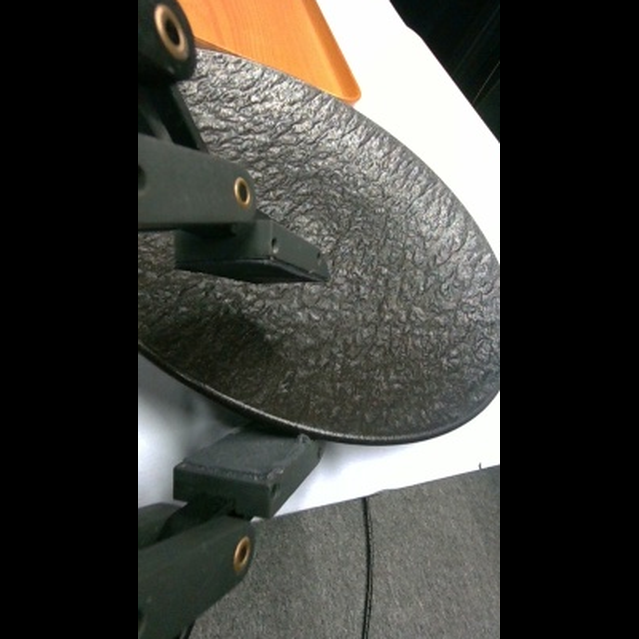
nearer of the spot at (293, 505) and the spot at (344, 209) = The spot at (293, 505)
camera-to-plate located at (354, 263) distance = 6 inches
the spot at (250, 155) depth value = 7 inches
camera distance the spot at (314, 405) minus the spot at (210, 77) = -3 inches
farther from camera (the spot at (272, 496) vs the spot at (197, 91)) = The spot at (197, 91)
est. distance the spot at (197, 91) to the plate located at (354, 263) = 4 inches
